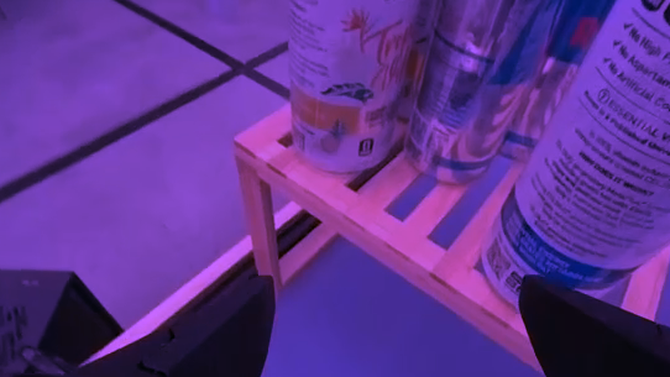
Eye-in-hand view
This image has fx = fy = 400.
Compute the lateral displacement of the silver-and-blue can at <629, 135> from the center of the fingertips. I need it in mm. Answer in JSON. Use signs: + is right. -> {"right_mm": 65}
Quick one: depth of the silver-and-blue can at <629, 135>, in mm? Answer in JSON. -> {"estimate_mm": 111}
